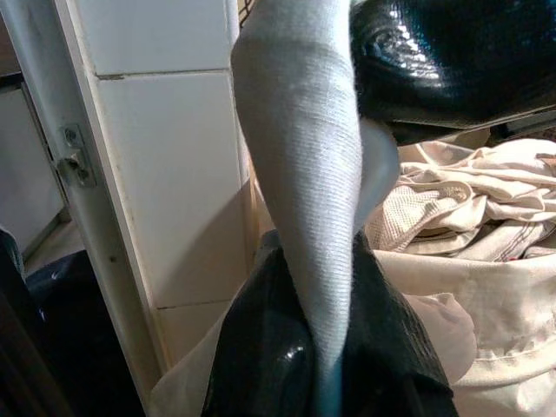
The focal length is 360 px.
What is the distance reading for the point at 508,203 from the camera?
29.4 centimetres

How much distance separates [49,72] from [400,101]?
374mm

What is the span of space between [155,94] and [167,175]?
0.282 ft

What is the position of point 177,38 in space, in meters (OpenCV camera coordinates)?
(-0.091, -0.150, 0.312)

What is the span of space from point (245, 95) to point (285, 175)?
1.6 centimetres

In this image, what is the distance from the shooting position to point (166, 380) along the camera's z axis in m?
0.10

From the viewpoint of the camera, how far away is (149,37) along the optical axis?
1.010 feet

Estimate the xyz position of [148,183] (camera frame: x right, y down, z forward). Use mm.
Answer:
(-141, -26, 377)

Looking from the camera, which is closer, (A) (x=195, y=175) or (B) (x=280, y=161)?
(B) (x=280, y=161)

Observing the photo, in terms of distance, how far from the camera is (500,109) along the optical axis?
6.4 cm

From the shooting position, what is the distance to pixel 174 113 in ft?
1.14

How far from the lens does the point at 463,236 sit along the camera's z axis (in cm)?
27.1

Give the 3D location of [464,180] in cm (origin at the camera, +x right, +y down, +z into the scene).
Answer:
(15.4, -2.3, 29.5)

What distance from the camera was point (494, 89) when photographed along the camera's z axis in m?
0.06

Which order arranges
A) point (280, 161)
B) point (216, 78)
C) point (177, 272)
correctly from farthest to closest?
point (177, 272) → point (216, 78) → point (280, 161)

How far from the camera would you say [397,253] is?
10.41 inches

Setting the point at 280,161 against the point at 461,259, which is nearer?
the point at 280,161

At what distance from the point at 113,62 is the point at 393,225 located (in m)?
0.28

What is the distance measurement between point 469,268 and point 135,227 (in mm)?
333

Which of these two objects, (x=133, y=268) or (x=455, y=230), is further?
(x=133, y=268)

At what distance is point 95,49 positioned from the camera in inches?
11.95

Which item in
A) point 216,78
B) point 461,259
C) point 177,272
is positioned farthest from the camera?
point 177,272

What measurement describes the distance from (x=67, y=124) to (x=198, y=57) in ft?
0.50
